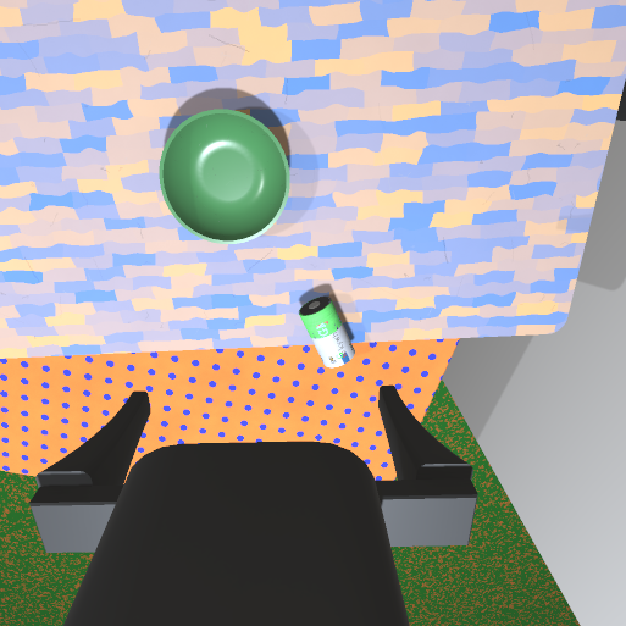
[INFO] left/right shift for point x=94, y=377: 192 millimetres left.
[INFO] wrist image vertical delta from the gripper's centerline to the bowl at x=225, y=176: 37 millimetres up.
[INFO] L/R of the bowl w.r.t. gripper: Left.
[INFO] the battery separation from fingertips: 276 millimetres.
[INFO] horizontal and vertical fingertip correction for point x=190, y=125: 65 millimetres left, 77 millimetres up.
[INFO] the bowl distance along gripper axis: 279 millimetres.
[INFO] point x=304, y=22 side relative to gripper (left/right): Right.
